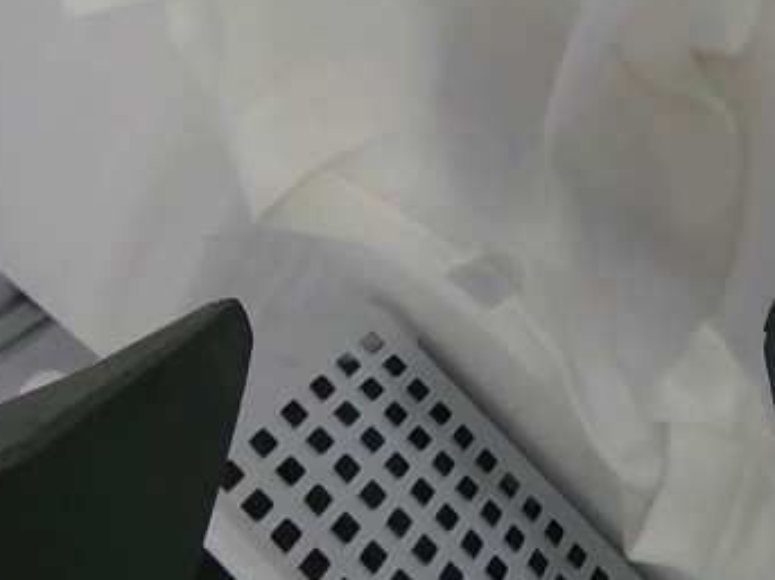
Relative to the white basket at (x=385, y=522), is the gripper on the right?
yes

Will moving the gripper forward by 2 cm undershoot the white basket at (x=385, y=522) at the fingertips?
no

